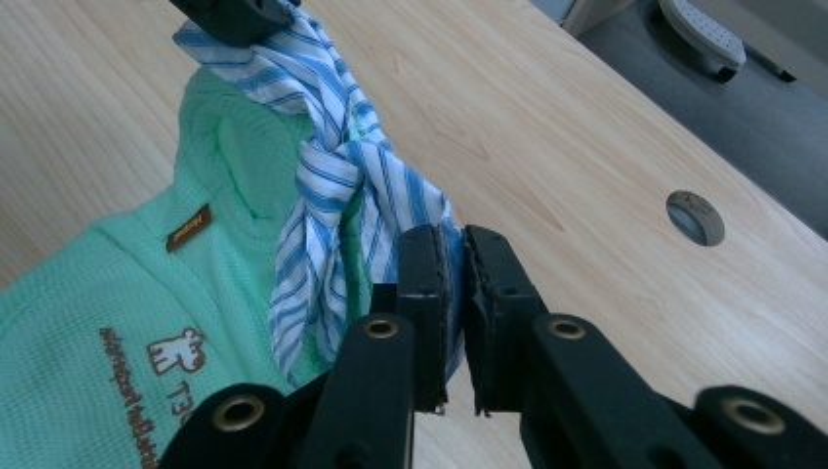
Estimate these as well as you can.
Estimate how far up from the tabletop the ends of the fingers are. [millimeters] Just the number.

126

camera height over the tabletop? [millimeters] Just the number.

223

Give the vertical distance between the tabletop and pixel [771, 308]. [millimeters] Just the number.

0

